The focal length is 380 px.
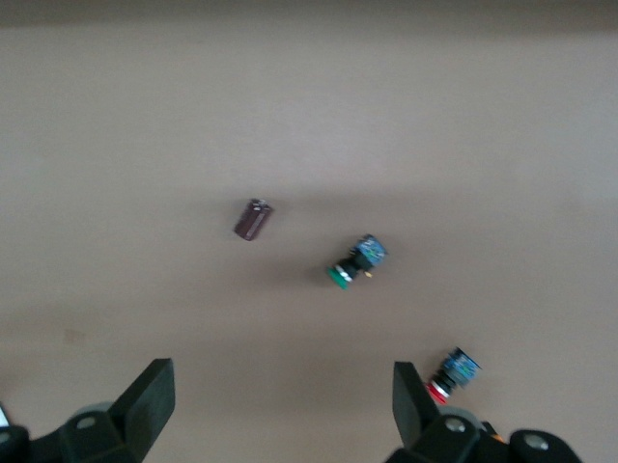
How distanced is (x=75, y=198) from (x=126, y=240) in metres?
0.088

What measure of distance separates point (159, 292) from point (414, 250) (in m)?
0.364

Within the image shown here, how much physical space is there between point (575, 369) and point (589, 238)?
0.201 m

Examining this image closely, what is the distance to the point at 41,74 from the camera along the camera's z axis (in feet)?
1.566

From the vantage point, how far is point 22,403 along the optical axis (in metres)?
0.555

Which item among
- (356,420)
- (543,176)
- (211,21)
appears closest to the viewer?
(211,21)

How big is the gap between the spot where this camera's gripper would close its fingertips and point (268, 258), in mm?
362

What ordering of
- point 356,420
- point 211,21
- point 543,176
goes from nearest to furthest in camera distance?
point 211,21, point 543,176, point 356,420

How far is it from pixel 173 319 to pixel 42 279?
192mm

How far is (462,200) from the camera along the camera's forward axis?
510 mm

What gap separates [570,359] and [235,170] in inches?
22.12

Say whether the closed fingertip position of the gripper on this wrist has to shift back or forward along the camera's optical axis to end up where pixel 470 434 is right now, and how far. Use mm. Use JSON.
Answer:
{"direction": "back", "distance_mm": 63}

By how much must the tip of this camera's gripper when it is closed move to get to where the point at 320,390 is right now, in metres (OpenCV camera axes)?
(0.024, 0.175, 0.393)

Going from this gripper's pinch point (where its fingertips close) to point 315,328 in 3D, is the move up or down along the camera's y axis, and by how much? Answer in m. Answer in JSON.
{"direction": "down", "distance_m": 0.078}

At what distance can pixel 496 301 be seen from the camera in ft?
1.758

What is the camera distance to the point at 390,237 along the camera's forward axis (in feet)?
1.700

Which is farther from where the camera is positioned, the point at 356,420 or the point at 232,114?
the point at 356,420

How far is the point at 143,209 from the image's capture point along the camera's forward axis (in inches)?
20.01

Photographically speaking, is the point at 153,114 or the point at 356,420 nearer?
the point at 153,114

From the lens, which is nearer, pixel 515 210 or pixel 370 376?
pixel 515 210

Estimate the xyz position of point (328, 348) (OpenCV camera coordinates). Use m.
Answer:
(0.025, 0.169, 0.545)

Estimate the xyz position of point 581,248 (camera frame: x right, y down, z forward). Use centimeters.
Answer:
(38.2, 2.2, 52.3)

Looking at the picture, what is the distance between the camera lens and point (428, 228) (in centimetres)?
51.6

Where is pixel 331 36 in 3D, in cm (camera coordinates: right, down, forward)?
(2.6, -25.1, 47.3)

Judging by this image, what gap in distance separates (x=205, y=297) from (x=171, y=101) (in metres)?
0.269

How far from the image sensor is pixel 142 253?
1.701 feet

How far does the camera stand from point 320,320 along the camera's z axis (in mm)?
538
